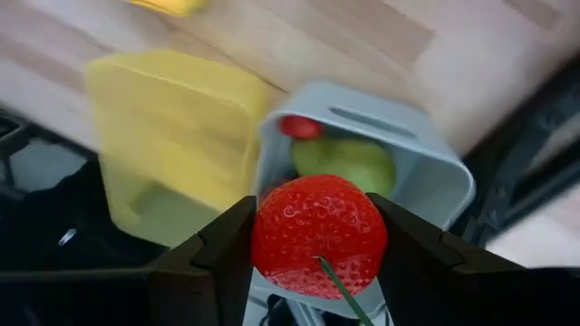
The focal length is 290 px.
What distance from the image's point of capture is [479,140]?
9.58 inches

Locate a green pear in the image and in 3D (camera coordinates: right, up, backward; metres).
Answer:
(349,163), at (0.045, -0.001, -0.220)

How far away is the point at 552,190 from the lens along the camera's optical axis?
233 mm

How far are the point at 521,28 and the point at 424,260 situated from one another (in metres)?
0.211

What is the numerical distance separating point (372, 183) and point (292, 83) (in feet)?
0.349

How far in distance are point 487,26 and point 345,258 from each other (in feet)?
0.672

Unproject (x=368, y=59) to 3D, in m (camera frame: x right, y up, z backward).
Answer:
(0.062, 0.079, -0.227)

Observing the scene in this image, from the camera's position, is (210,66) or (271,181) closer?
(210,66)

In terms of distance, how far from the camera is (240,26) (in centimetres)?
23.3

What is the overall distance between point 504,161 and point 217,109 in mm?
237

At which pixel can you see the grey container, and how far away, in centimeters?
(435, 172), 22.7 centimeters

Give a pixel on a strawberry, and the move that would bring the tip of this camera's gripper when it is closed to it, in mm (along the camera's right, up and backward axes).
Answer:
[318, 236], offset (-2, -2, 29)

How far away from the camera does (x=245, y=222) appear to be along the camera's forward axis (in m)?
0.083

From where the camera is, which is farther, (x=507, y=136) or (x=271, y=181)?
(x=271, y=181)

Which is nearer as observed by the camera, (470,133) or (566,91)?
(566,91)

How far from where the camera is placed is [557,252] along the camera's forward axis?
0.278m

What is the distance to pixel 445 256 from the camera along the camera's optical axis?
0.205ft

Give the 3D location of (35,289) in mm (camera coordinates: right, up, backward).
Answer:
(-30, -15, -35)

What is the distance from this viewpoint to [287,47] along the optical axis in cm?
23.5

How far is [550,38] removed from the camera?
0.195 metres
